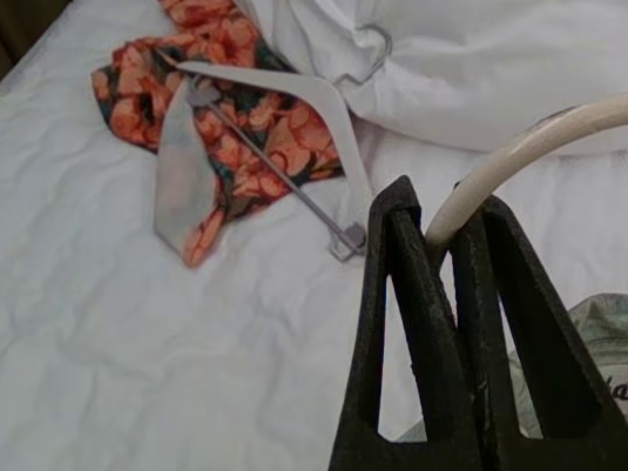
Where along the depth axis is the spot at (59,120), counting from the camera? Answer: about 1126 millimetres
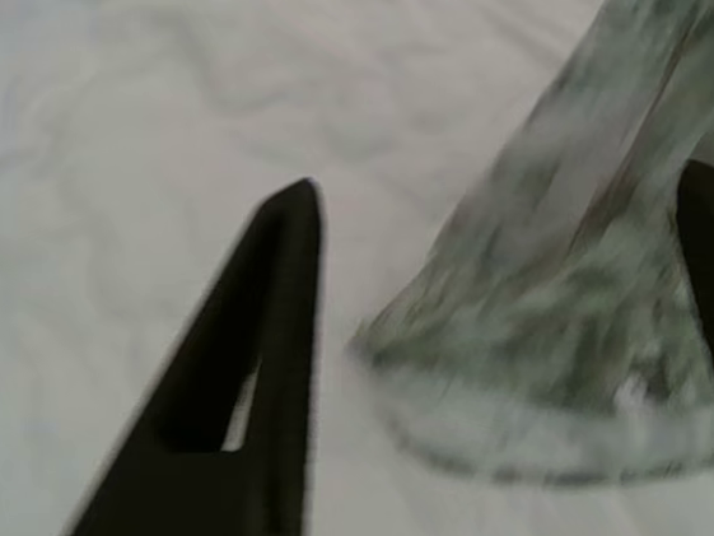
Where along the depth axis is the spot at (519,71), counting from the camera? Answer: about 643 millimetres
